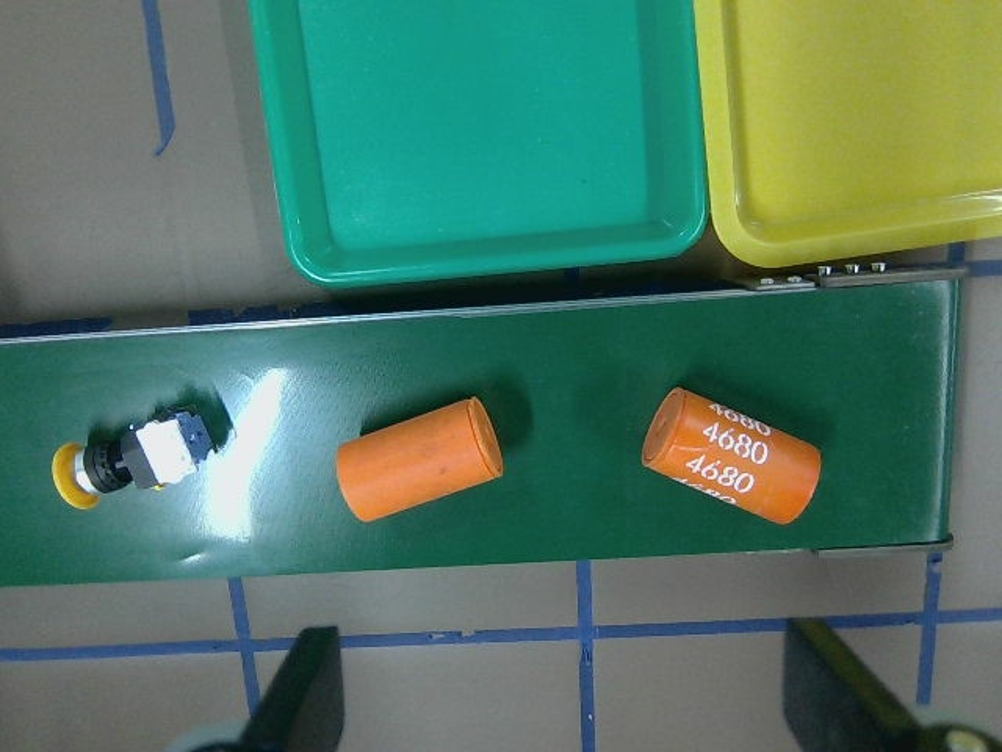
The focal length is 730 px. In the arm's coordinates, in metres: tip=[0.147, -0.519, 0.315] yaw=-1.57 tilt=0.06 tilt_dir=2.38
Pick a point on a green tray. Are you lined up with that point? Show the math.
Green tray: pixel (454, 137)
Where the gripper would land: (544, 410)
Gap right in the image ≈ -0.052 m
Gap up in the image ≈ 0.157 m
Image right, in the arm's axes = (cos(yaw), sin(yaw)) = (cos(-1.57), sin(-1.57)) = (0.001, -1.000)
Image up, in the arm's axes = (-sin(yaw), cos(yaw)) = (1.000, 0.001)
Move = gap right × image right + gap up × image up = -0.052 × (0.001, -1.000) + 0.157 × (1.000, 0.001) = (0.157, 0.052) m
Goal = tip + move = (0.147, -0.519) + (0.157, 0.052) = (0.304, -0.467) m
Distance to move = √(0.157² + 0.052²) = 0.165 m
Lined up (within 0.02 m)? 0.165 ≥ 0.02, so no
